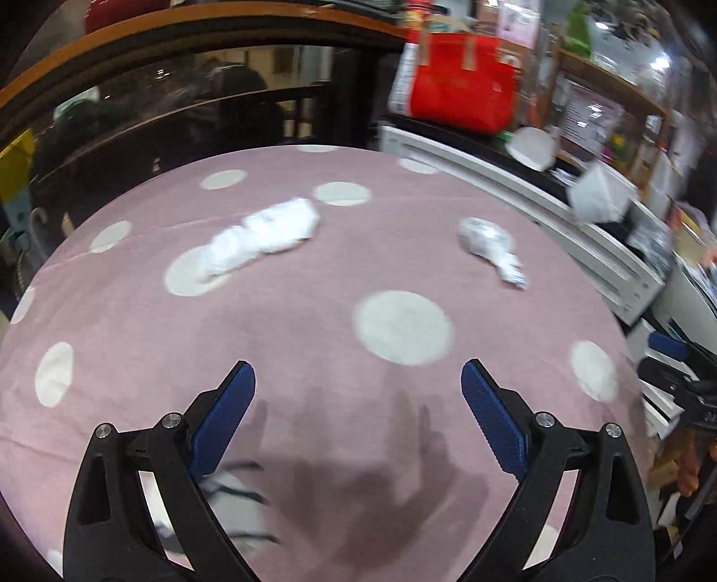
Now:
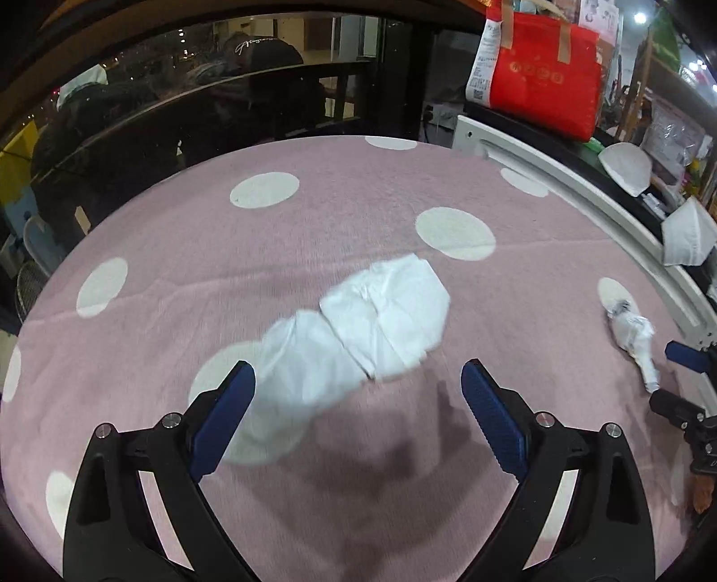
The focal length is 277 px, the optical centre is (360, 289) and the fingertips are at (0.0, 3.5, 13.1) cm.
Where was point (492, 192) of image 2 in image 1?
[384, 172]
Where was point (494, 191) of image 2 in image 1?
[386, 172]
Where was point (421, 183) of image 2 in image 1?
[329, 171]
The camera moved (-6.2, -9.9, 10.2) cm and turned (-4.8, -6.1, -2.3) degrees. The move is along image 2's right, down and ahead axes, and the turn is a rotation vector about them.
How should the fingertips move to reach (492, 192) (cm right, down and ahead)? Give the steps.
In image 1: (384, 172)
Lens distortion: too large to triangulate
Depth by eye ≈ 26.9 cm
Right of the camera ≈ 14.8 cm
Down from the camera ≈ -10.9 cm
From the fingertips = (right, down, depth) - fingertips = (14.8, -10.9, 26.9) - (0.0, 3.5, 13.1) = (14.8, -14.4, 13.8) cm
Is that point where the fingertips would close? no
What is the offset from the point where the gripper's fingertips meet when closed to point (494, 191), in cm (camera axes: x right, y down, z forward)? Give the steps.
In image 1: (386, 172)
Lens distortion: too large to triangulate
Depth by eye ≈ 27.2 cm
Right of the camera ≈ 15.2 cm
Down from the camera ≈ -11.1 cm
From the fingertips = (right, down, depth) - fingertips = (15.2, -11.1, 27.2) - (0.0, 3.5, 13.1) = (15.2, -14.6, 14.1) cm
Is that point where the fingertips would close? no
